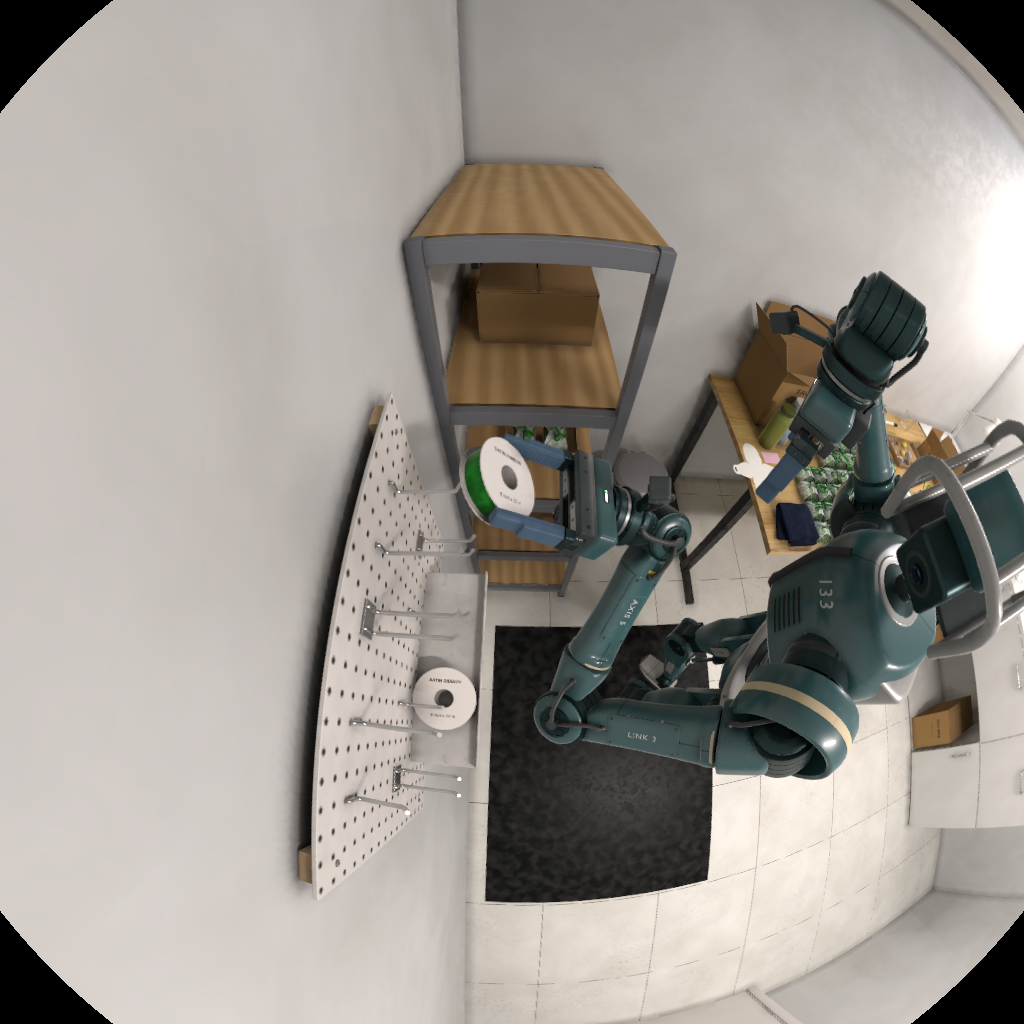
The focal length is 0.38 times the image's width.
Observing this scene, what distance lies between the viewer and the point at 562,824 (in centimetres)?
122.2

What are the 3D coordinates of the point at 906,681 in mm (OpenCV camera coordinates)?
(507, 218, 283)

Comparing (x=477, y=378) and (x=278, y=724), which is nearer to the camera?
(x=278, y=724)

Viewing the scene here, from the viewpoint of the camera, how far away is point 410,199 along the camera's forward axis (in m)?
0.435

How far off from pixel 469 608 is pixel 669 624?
1370mm

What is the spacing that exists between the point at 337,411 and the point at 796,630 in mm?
614

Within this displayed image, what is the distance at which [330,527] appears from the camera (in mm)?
327

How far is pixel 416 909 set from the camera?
1.467ft

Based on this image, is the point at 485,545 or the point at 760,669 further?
the point at 485,545

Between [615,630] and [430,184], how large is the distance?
789 mm

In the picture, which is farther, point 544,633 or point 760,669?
point 544,633

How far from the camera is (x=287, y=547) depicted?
0.255 m

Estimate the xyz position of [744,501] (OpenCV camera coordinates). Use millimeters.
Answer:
(823, -37, 1218)

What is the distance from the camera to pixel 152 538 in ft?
0.417

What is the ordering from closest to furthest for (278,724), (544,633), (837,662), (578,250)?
(278,724) → (837,662) → (578,250) → (544,633)

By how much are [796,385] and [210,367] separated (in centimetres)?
151.4

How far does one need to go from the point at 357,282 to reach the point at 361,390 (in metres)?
0.116

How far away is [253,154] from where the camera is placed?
0.131 meters

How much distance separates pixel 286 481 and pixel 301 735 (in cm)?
20.2

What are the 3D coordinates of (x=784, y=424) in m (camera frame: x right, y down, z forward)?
(0.924, -0.297, 1.081)

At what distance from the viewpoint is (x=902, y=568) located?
11.05 inches

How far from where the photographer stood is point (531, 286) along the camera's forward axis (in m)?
0.732

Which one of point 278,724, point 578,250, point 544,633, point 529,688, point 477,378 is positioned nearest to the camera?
point 278,724
